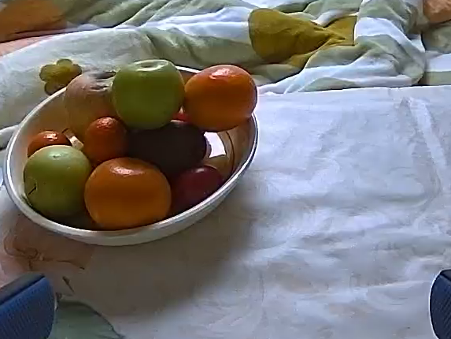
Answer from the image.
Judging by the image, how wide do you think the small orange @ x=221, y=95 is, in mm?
52 mm.
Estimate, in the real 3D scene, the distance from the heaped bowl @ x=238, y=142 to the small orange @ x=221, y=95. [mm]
45 mm.
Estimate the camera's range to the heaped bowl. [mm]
445 mm.
